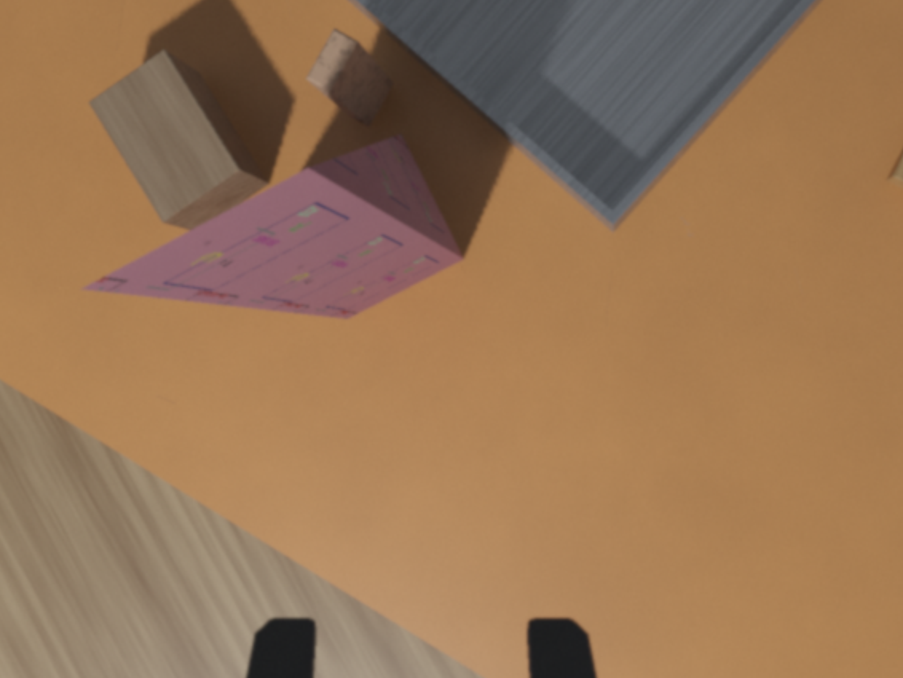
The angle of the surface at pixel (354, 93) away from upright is 0°.
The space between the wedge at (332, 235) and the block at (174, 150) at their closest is 0.7 centimeters.
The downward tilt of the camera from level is 82°.
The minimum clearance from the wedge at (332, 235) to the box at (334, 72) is 0.7 centimeters.
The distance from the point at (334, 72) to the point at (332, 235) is 10.6 centimeters.
